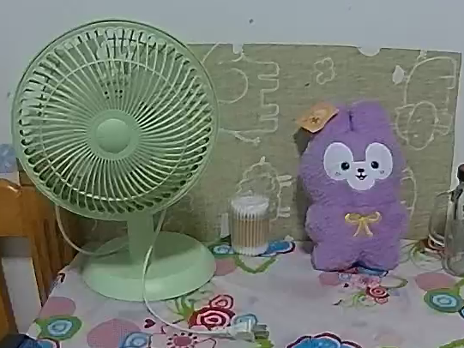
Operator: Planning a pinch grasp on the purple plush toy: how wide is it? (Unit: cm)
Robot: around 12.3 cm
Operator: So how long's the purple plush toy? (Unit: cm)
Robot: around 20.9 cm
Operator: the purple plush toy or the green desk fan nearer to camera
Robot: the green desk fan
